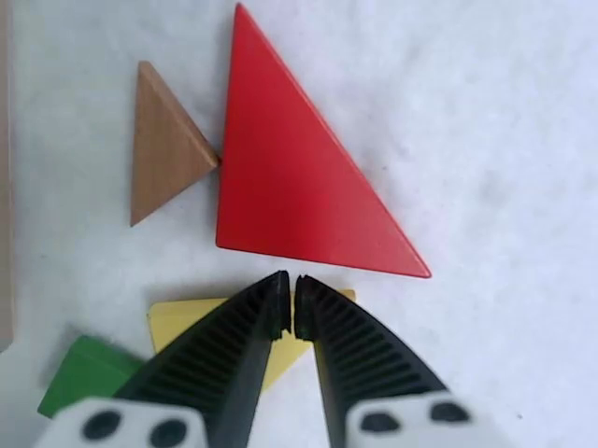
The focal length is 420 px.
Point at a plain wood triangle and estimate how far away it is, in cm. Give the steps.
Location: (173, 154)
Edge pixels: (133, 143), (210, 147)
Span in pixels = √((210 - 133)² + (147 - 143)²) = 77 px
Real span ≈ 2.1 cm
Distance = focal length · real span / span in pixels = 420 · 2.1 / 77 = 11.5 cm
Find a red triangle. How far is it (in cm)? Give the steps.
Location: (297, 200)
Edge pixels: (218, 221), (336, 138)
Span in pixels = √((336 - 218)² + (221 - 138)²) = 144 px
Real span ≈ 4.1 cm
Distance = focal length · real span / span in pixels = 420 · 4.1 / 144 = 12.0 cm
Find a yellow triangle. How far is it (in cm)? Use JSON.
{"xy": [169, 317], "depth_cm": 13.5}
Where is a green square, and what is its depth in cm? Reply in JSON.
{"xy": [94, 369], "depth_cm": 14.0}
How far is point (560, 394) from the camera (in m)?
0.146
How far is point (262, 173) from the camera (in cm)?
11.7
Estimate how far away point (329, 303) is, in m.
0.113
